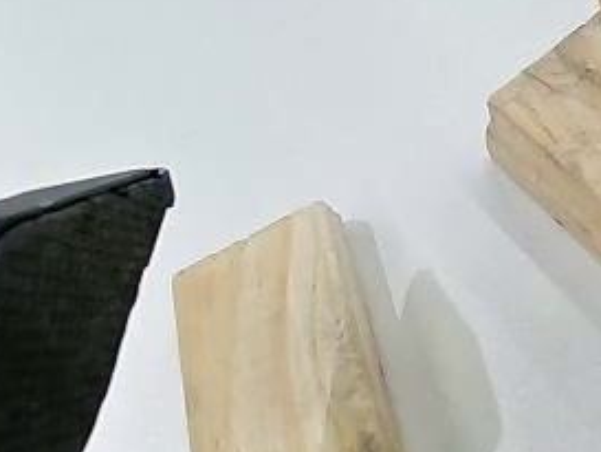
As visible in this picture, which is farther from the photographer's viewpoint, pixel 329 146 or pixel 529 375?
pixel 329 146

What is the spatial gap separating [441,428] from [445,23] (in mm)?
115

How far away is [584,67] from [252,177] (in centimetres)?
9.5

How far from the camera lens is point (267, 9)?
8.57 inches

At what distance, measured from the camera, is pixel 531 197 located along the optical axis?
0.525ft

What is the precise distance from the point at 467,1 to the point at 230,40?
0.076 meters

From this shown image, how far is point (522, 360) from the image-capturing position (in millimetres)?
147

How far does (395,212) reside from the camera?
6.82 inches

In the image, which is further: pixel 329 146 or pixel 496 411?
pixel 329 146

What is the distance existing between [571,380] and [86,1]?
0.655ft

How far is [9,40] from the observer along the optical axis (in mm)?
247

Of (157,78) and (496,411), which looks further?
(157,78)

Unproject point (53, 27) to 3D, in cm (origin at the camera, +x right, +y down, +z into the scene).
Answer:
(-8.0, -6.7, 24.4)

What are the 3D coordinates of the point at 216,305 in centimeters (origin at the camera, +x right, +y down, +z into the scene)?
(-1.7, 1.7, 15.5)

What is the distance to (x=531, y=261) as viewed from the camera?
15.5 centimetres

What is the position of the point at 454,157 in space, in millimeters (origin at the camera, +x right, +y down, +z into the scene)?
(40, -18, 173)

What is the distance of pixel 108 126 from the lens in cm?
21.8

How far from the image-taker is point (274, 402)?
142 millimetres

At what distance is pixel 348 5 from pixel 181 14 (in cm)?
5.6

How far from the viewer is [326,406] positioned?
0.449 feet

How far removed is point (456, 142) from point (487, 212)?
0.023 m
